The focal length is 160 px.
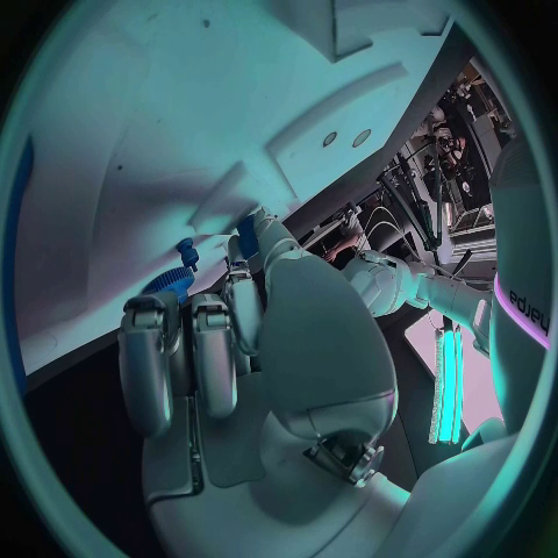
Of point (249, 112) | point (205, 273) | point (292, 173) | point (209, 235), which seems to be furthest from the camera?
point (205, 273)

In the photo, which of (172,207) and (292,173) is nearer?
(172,207)

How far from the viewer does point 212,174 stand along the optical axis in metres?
0.075

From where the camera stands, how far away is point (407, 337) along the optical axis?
5.418 ft

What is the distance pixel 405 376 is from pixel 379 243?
1.305 meters

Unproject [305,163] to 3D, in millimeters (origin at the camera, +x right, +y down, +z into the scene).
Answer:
(23, -71, 107)

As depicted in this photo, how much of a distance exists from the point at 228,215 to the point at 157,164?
6.4cm

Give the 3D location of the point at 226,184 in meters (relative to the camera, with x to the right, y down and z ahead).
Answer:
(-0.029, -0.046, 0.085)

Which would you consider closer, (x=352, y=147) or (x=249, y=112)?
(x=249, y=112)

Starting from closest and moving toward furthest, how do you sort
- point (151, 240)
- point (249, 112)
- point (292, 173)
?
point (249, 112) → point (151, 240) → point (292, 173)

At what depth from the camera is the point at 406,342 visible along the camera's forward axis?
164.7 cm

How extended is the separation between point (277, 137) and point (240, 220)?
65 mm

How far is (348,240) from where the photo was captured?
1726mm

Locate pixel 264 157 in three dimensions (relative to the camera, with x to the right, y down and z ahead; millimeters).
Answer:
(-7, -63, 89)

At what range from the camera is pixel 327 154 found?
11.0 centimetres

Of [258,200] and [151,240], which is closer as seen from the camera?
[151,240]

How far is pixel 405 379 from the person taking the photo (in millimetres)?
1291

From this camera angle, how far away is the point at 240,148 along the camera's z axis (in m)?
0.071

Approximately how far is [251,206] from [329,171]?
0.097 m

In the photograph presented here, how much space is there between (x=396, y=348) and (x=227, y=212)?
8.159ft

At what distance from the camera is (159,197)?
0.061 meters

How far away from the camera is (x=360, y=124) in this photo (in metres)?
0.089

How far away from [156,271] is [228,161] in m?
0.101
